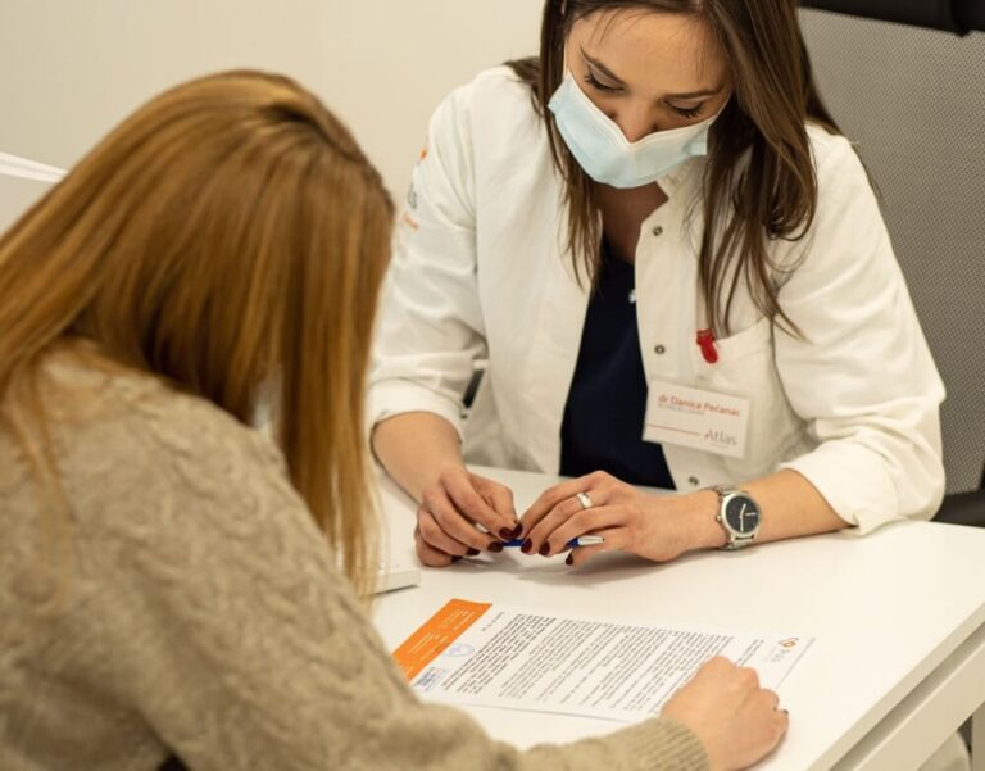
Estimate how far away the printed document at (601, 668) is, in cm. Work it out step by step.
Endpoints: (398, 646), (778, 689)
True size: about 31.5 cm
Size in the image = sqrt((778 - 398)^2 + (689 - 646)^2) = 382 px
Focal length: about 2240 px
Depth = focal length * true size / size in the image = 2240 * 31.5 / 382 = 184.7 cm
